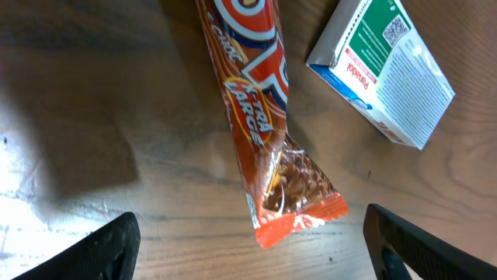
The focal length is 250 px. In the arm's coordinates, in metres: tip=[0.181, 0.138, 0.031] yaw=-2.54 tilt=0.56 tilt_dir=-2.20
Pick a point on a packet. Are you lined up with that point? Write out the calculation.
Packet: at (296, 201)
Going straight down, the gripper lands at: (202, 186)
Error right in the image ≈ 0.038 m
Error up in the image ≈ -0.004 m
Image right, in the arm's axes = (cos(yaw), sin(yaw)) = (cos(-2.54), sin(-2.54)) = (-0.824, -0.566)
Image up, in the arm's axes = (-sin(yaw), cos(yaw)) = (0.566, -0.824)
Move = error right * image right + error up * image up = 0.038 * (-0.824, -0.566) + (-0.004) * (0.566, -0.824) = (-0.034, -0.018) m
New position = tip + move = (0.181, 0.138) + (-0.034, -0.018) = (0.147, 0.120) m
Length of the move = sqrt((-0.034)^2 + (-0.018)^2) = 0.038 m
Lined up (within 0.02 m)? 0.038 >= 0.02, so no
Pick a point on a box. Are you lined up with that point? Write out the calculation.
Box: at (371, 59)
Going straight down, the gripper lands at: (202, 186)
Error right in the image ≈ 0.091 m
Error up in the image ≈ 0.066 m
Image right, in the arm's axes = (cos(yaw), sin(yaw)) = (cos(-2.54), sin(-2.54)) = (-0.824, -0.566)
Image up, in the arm's axes = (-sin(yaw), cos(yaw)) = (0.566, -0.824)
Move = error right * image right + error up * image up = 0.091 * (-0.824, -0.566) + 0.066 * (0.566, -0.824) = (-0.038, -0.106) m
New position = tip + move = (0.181, 0.138) + (-0.038, -0.106) = (0.143, 0.032) m
Length of the move = sqrt((-0.038)^2 + (-0.106)^2) = 0.113 m
Lined up (within 0.02 m)? 0.113 >= 0.02, so no
